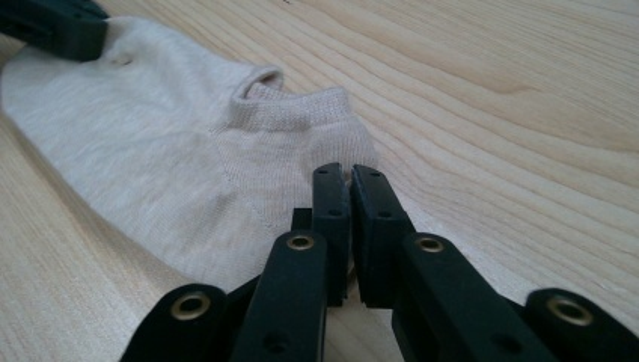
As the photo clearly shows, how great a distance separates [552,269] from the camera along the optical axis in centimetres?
10.5

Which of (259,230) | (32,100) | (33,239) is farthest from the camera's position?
(32,100)

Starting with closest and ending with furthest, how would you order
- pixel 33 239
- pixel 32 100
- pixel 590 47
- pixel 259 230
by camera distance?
pixel 259 230, pixel 33 239, pixel 32 100, pixel 590 47

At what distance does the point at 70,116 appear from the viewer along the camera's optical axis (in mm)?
129

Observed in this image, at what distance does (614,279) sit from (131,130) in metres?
0.171

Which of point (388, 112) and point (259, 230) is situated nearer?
point (259, 230)

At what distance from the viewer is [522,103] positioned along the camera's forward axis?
0.142 m

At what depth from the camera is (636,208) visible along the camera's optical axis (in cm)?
11.5

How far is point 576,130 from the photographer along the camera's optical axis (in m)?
0.134

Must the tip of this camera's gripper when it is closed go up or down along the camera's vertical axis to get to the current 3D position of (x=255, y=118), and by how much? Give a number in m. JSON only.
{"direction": "up", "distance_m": 0.028}

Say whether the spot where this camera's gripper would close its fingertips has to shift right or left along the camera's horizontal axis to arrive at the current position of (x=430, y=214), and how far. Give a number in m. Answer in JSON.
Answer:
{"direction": "right", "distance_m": 0.031}

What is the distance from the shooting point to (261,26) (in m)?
0.180

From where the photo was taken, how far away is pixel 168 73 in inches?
5.42

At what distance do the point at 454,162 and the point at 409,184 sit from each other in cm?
2.1

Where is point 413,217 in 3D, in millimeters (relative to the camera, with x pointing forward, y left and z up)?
(116, -33, -13)

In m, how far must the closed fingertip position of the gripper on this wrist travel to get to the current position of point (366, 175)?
0.019

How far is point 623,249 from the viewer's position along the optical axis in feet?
0.352

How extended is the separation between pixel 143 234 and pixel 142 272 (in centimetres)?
1.5

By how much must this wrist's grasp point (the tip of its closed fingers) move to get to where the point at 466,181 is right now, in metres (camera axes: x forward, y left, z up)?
(0.011, -0.047, 0.006)

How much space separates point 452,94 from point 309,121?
0.075 metres

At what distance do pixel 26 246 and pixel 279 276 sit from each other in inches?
4.39

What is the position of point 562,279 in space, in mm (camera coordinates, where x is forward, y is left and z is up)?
(103, -77, -31)

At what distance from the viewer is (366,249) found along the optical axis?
0.076 meters

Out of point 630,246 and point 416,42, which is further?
point 416,42

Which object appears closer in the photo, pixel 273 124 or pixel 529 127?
pixel 273 124

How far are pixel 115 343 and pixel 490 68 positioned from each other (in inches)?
7.27

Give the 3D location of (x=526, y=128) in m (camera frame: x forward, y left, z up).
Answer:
(0.135, -0.086, 0.021)
